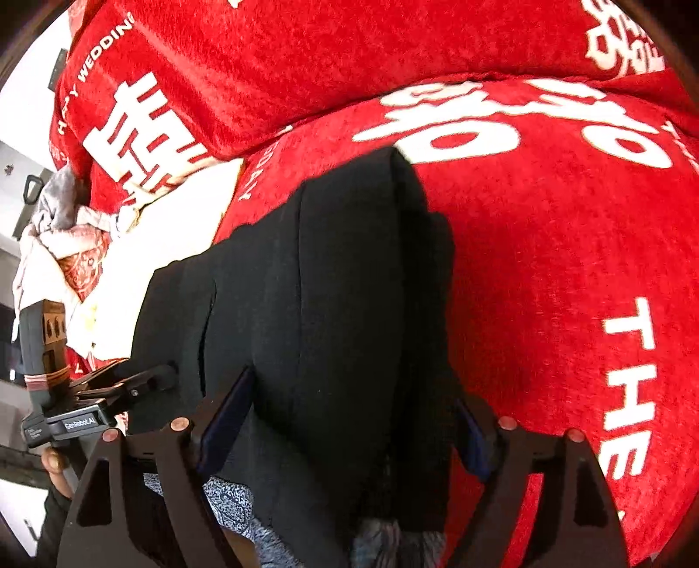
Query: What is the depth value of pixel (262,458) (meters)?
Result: 0.101 m.
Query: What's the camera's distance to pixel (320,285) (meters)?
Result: 0.100 m.
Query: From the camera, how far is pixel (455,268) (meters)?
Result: 0.151 m.
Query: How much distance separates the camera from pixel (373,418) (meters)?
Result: 0.087 m.
